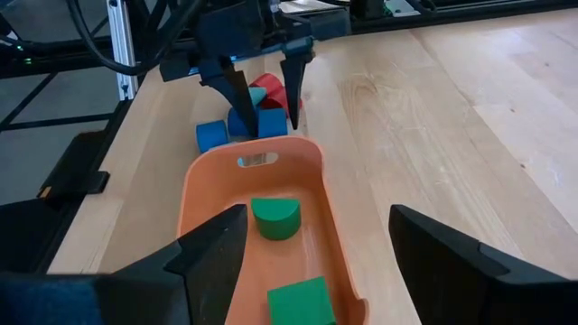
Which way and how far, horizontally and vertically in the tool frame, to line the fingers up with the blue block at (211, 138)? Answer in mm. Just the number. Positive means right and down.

(-94, 27)

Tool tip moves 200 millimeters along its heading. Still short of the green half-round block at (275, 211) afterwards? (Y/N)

N

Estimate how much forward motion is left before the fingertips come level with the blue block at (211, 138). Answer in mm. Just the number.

198

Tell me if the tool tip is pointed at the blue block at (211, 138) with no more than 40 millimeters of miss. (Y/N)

N

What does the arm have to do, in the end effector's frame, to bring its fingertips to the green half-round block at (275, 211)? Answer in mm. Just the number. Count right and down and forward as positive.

(-23, 56, 99)

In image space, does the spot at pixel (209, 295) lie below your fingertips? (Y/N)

Y

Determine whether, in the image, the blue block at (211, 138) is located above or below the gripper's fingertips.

above

